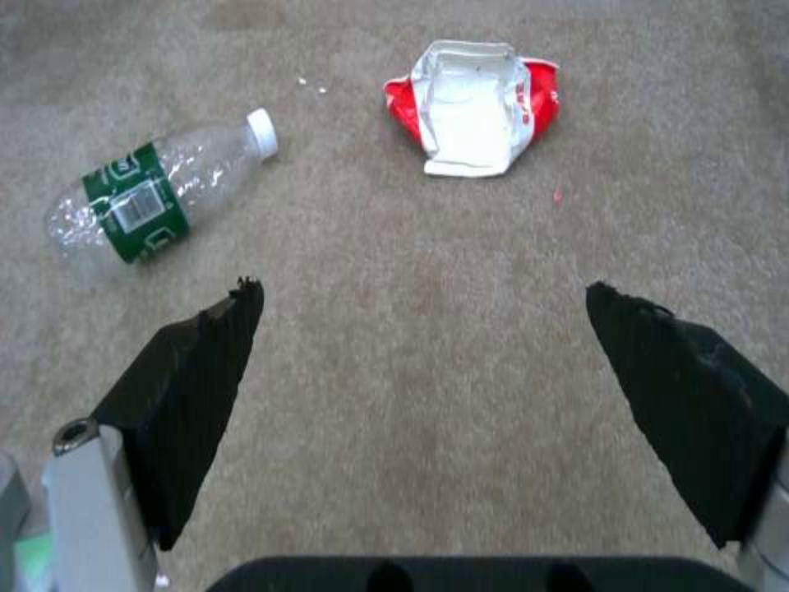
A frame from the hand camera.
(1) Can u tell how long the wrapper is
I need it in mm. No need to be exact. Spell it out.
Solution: one hundred forty-nine millimetres
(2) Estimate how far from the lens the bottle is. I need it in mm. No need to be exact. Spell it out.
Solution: three hundred twenty millimetres
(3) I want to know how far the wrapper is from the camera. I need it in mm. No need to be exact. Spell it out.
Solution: three hundred forty-seven millimetres
